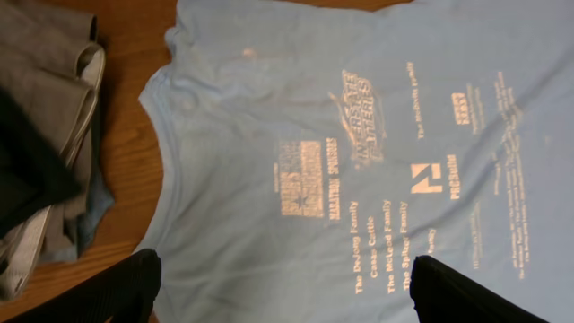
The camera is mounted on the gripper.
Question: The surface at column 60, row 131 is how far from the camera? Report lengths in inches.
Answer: 9.5 in from the camera.

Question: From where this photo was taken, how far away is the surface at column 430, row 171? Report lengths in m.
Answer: The camera is 0.363 m from the surface at column 430, row 171.

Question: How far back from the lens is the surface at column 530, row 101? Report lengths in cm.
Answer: That's 38.2 cm.

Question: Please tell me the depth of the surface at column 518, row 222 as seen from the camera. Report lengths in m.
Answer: Roughly 0.371 m from the viewpoint.

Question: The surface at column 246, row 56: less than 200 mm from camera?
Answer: Nope.

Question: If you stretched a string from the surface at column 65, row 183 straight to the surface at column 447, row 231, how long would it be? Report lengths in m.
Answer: Looks like 0.405 m.

